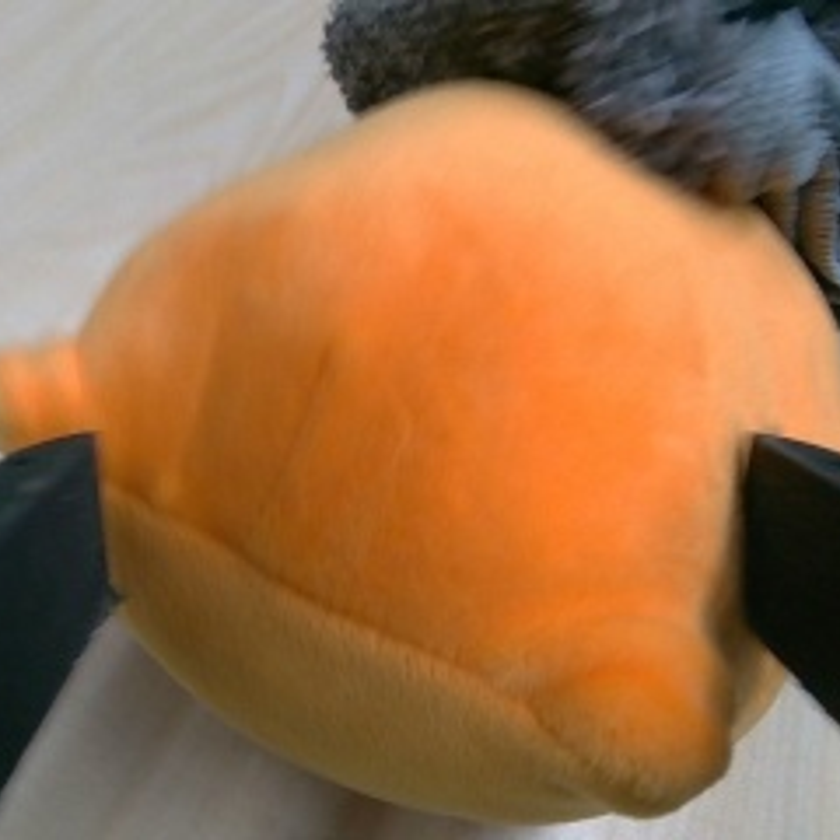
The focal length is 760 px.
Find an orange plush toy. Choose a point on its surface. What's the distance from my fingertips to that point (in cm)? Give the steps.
Where the fingertips would meet: pixel (414, 470), depth ≈ 11.4 cm
Orange plush toy: pixel (428, 372), depth ≈ 9.2 cm
Ahead = object depth - fingertip depth = 9.2 - 11.4 = -2.2 cm
Right of the fingertips ≈ 0.0 cm
Down from the fingertips ≈ -1.3 cm
Distance = √(ahead² + right² + down²) = √((-2.2)² + 0.0² + (-1.3)²) = 2.6 cm
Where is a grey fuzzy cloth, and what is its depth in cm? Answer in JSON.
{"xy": [789, 134], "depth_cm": 11.0}
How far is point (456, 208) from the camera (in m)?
0.100
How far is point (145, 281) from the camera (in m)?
0.097
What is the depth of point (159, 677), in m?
0.155
